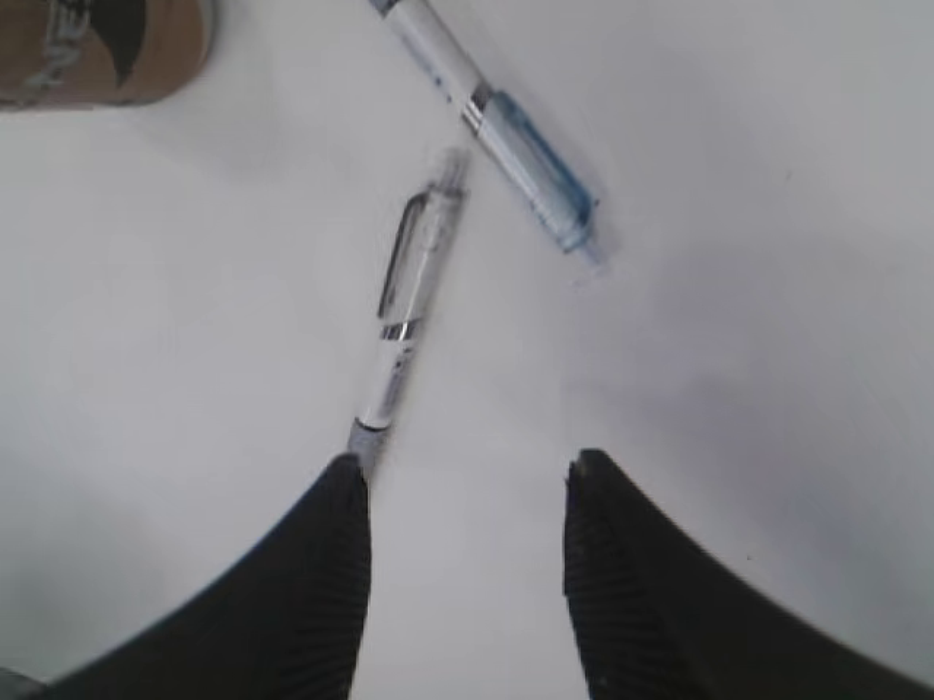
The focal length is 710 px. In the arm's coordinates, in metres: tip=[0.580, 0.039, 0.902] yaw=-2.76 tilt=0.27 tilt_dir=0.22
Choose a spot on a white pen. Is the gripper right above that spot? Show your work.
White pen: pixel (410, 306)
Spot straight below the gripper: (550, 277)
Offset right in the picture ≈ -0.043 m
Offset up in the picture ≈ -0.012 m
Picture right, in the arm's axes = (cos(yaw), sin(yaw)) = (cos(-2.76), sin(-2.76)) = (-0.928, -0.372)
Picture up, in the arm's axes = (-sin(yaw), cos(yaw)) = (0.372, -0.928)
Move = offset right × picture right + offset up × picture up = -0.043 × (-0.928, -0.372) + (-0.012) × (0.372, -0.928) = (0.035, 0.027) m
Goal = tip + move = (0.580, 0.039) + (0.035, 0.027) = (0.615, 0.066) m
Length of the move = √(0.035² + 0.027²) = 0.044 m
Lined up (within 0.02 m)? 0.044 ≥ 0.02, so no
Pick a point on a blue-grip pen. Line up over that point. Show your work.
Blue-grip pen: pixel (504, 123)
Spot straight below the gripper: (550, 277)
Offset right in the picture ≈ -0.015 m
Offset up in the picture ≈ 0.046 m
Picture right, in the arm's axes = (cos(yaw), sin(yaw)) = (cos(-2.76), sin(-2.76)) = (-0.928, -0.372)
Picture up, in the arm's axes = (-sin(yaw), cos(yaw)) = (0.372, -0.928)
Move = offset right × picture right + offset up × picture up = -0.015 × (-0.928, -0.372) + 0.046 × (0.372, -0.928) = (0.031, -0.037) m
Goal = tip + move = (0.580, 0.039) + (0.031, -0.037) = (0.611, 0.002) m
Length of the move = √(0.031² + (-0.037)²) = 0.048 m
Lined up to begin with (within 0.02 m)? 0.048 ≥ 0.02, so no
